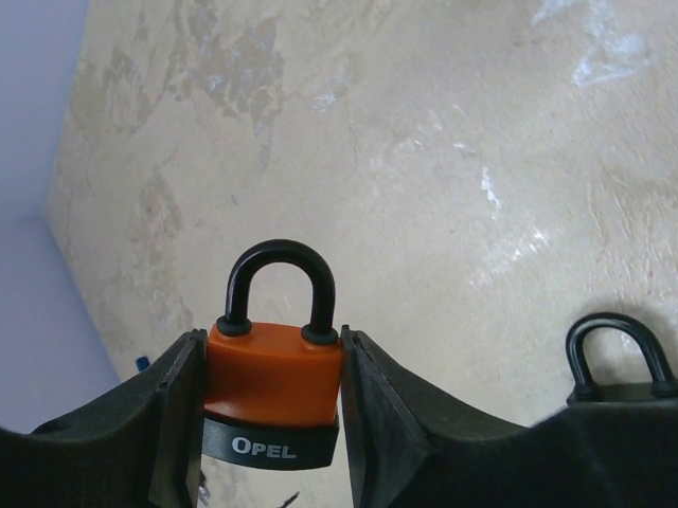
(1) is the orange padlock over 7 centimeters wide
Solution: no
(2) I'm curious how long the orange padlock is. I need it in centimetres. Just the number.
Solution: 7.2
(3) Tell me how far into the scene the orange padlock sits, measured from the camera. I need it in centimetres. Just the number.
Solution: 13.1
